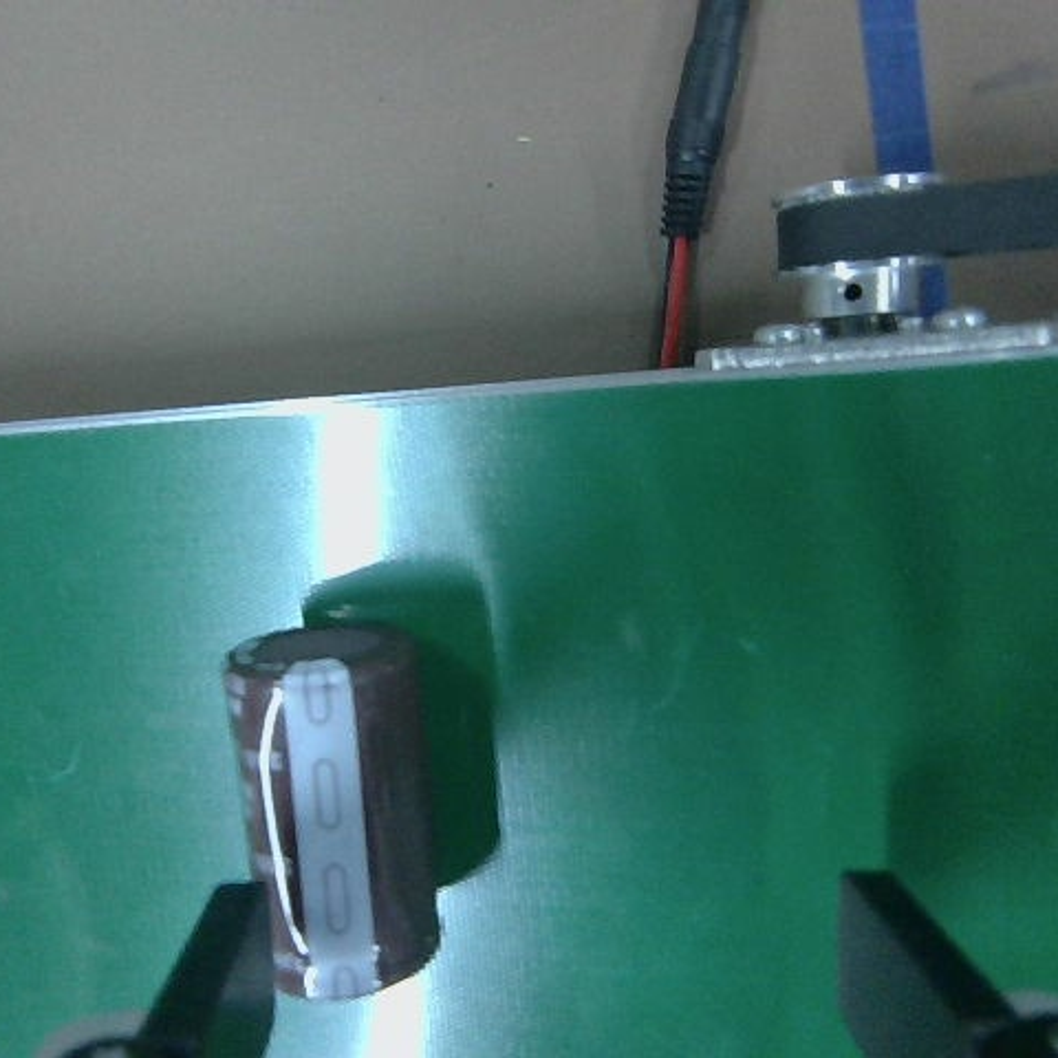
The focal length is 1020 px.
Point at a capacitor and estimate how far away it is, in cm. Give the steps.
Pixel: (327, 726)
Edge pixels: (315, 629), (360, 994)
Apparent span = √((360 − 315)² + (994 − 629)²) = 368 px
Real span ≈ 5.7 cm
Depth = focal length × real span / apparent span = 1020 × 5.7 / 368 = 15.8 cm
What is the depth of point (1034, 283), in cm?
19.6
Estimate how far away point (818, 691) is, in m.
0.155
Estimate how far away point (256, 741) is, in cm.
15.5
